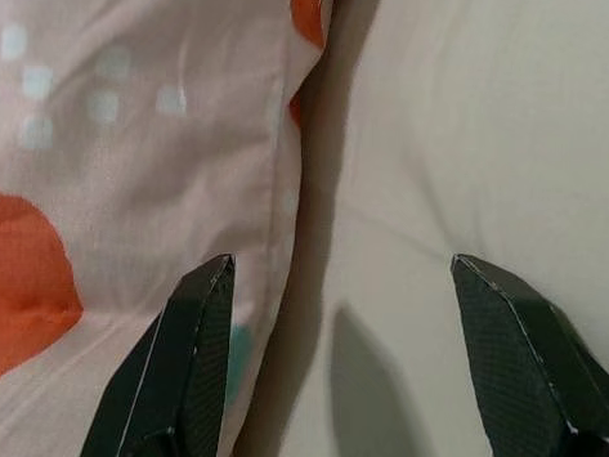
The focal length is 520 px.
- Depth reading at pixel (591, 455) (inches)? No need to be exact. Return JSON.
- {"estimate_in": 3}
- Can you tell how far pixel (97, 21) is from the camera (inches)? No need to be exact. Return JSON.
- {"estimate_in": 5}
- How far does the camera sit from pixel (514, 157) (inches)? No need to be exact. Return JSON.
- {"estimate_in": 5}
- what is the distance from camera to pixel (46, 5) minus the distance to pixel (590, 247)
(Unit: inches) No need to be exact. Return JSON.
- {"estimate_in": 1}
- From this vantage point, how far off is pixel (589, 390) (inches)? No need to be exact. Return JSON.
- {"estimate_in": 3}
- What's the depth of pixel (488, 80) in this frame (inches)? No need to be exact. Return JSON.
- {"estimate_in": 5}
